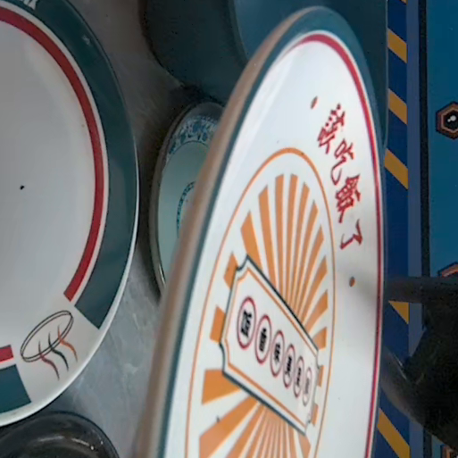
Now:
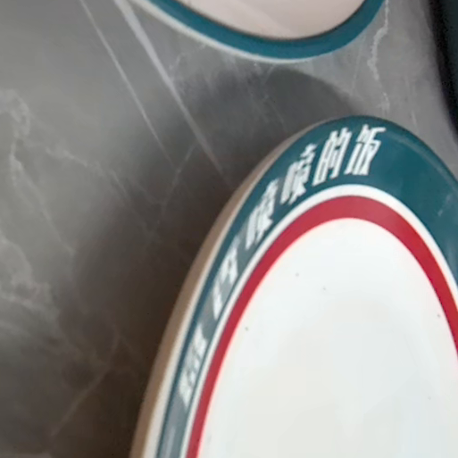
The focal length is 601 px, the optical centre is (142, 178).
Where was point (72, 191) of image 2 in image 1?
out of view
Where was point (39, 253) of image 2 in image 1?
out of view
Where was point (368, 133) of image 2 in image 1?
out of view
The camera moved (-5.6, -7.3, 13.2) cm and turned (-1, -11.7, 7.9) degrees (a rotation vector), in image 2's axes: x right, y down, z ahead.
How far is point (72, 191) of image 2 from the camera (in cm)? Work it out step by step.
Same point in image 1: out of view, so can't triangulate
Estimated depth ≈ 10.4 cm
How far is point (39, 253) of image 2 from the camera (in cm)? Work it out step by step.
Same point in image 1: out of view, so can't triangulate
Estimated depth ≈ 9.8 cm
